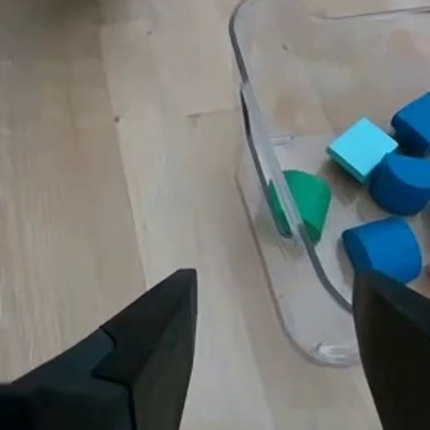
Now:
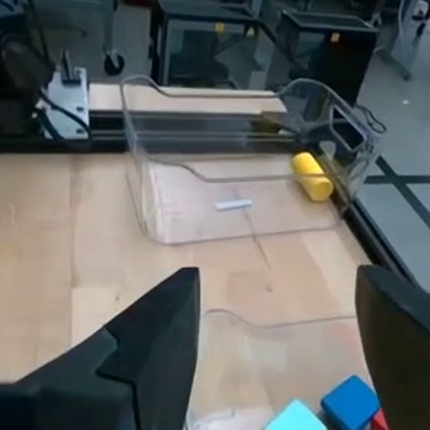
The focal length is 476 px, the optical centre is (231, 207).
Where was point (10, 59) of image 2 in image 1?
moved
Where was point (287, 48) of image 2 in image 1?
out of view
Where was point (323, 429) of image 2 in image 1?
[395, 144]
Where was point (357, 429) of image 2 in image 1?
out of view
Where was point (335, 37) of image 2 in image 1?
out of view
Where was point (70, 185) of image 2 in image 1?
out of view
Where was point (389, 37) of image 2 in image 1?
out of view
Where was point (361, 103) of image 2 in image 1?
out of view
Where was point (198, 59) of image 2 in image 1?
out of view
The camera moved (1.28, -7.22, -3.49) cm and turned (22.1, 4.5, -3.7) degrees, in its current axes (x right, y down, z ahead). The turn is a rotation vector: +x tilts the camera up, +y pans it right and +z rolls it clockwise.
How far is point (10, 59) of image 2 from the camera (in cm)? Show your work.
Same point in image 1: it moved, so can't triangulate
Estimated depth ~ 47.0 cm
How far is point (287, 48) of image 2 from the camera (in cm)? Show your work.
Same point in image 1: out of view, so can't triangulate
Estimated depth ~ 240.6 cm
